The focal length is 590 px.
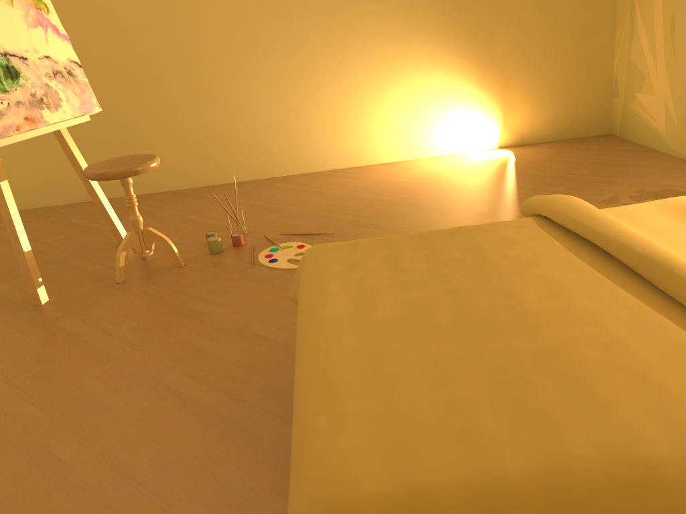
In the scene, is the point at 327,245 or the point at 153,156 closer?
the point at 327,245

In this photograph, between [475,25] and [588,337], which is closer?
[588,337]

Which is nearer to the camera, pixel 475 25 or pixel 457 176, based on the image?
pixel 457 176

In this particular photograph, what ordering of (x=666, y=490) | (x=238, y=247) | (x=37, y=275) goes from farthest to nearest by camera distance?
(x=238, y=247)
(x=37, y=275)
(x=666, y=490)

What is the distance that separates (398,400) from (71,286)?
236cm

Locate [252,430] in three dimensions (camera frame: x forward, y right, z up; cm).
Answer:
(168, -26, -49)

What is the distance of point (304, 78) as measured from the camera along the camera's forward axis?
14.2 feet

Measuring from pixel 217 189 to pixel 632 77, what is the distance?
308cm

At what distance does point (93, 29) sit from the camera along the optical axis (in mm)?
4123

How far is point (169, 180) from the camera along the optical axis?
453 centimetres

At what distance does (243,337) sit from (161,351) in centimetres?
30

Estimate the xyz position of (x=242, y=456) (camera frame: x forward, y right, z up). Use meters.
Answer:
(1.58, -0.27, -0.53)

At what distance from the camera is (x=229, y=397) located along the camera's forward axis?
6.06 ft

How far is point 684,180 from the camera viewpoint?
10.9ft

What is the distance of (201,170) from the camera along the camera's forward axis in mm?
4518

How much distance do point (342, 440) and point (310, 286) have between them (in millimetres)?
638

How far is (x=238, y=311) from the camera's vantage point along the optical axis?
242 cm

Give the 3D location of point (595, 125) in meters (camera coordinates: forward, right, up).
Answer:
(4.57, 1.94, 1.01)

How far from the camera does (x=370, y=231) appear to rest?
3.14 metres

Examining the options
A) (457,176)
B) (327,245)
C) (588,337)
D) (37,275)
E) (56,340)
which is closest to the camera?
(588,337)

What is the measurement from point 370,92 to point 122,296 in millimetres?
2488

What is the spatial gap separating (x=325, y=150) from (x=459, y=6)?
1394 mm

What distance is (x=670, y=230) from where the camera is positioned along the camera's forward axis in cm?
159
